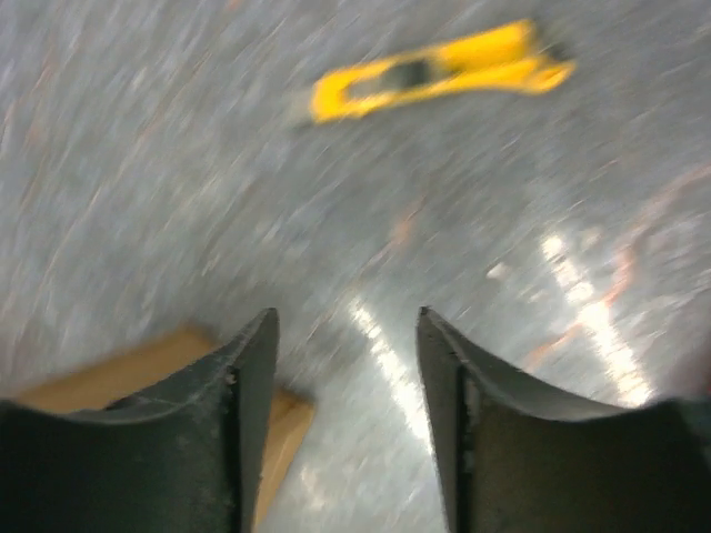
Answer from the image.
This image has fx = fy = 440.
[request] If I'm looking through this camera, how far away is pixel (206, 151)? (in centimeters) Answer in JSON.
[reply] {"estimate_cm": 27.6}
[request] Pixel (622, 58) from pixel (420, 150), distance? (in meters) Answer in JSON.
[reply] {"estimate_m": 0.101}
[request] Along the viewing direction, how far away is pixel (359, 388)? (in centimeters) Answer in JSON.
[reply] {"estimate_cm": 26.9}
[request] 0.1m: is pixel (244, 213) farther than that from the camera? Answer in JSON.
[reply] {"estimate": true}
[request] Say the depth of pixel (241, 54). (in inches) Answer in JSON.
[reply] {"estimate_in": 10.2}
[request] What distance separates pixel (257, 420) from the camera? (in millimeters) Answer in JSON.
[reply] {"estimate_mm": 116}
